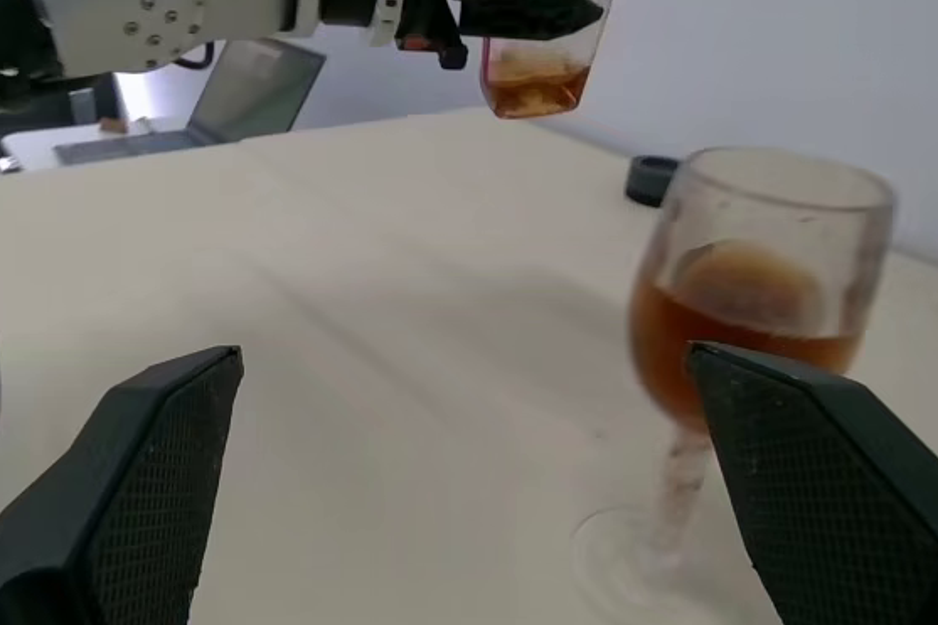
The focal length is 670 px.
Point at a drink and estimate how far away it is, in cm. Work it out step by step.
Pixel: (529, 85)
Opposite edges: (485, 84), (585, 84)
Span in the image = 585 - 485 = 100 px
Physical span ≈ 5.6 cm
Distance = focal length · physical span / span in the image = 670 · 5.6 / 100 = 37.5 cm
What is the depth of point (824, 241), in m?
0.189
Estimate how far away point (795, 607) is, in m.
0.077
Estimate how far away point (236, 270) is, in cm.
48.1
